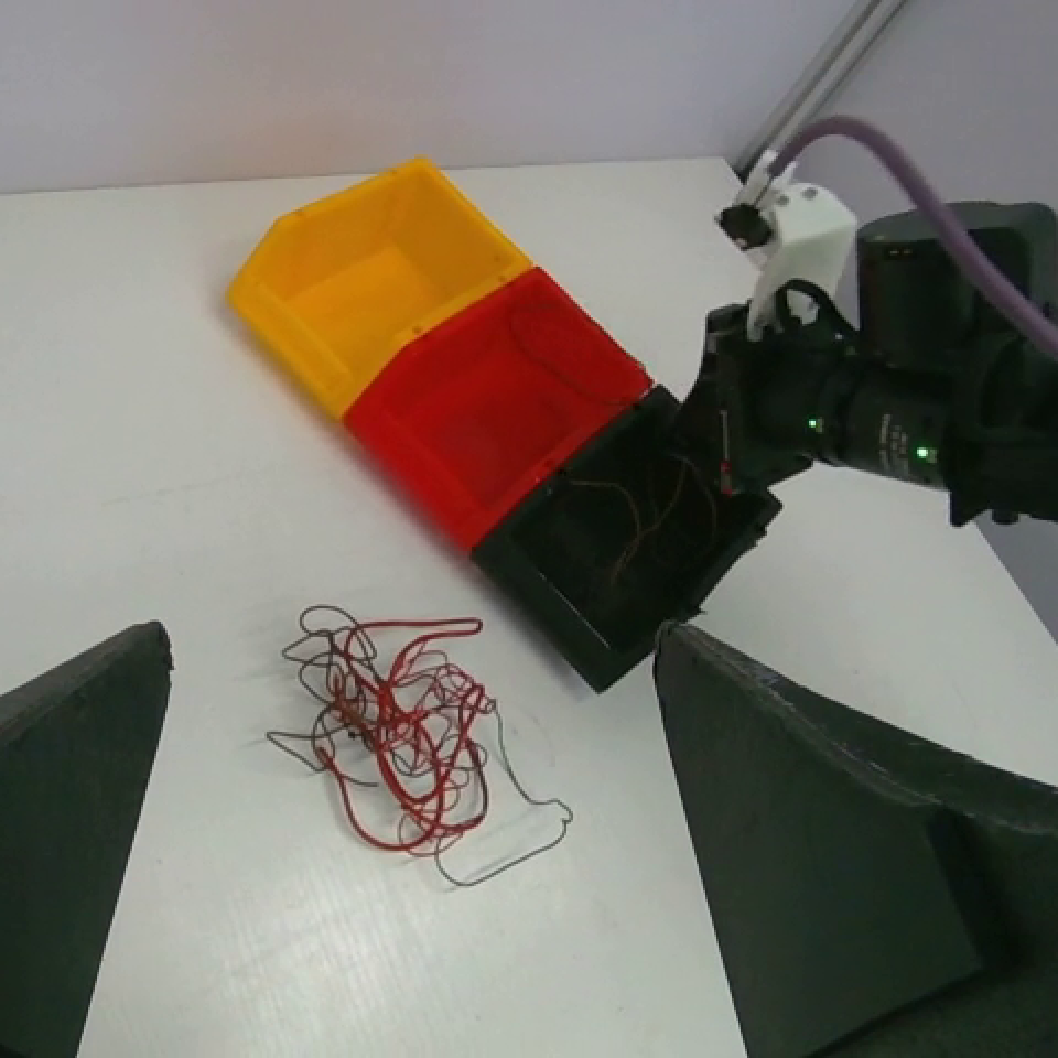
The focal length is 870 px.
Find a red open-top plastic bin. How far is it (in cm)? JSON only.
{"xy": [490, 397], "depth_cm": 64.2}
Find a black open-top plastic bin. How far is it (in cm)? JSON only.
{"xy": [618, 549], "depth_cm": 61.5}
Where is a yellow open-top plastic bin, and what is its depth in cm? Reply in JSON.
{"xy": [362, 270], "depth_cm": 66.1}
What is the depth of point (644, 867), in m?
0.519
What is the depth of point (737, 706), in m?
0.111
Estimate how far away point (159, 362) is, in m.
0.573
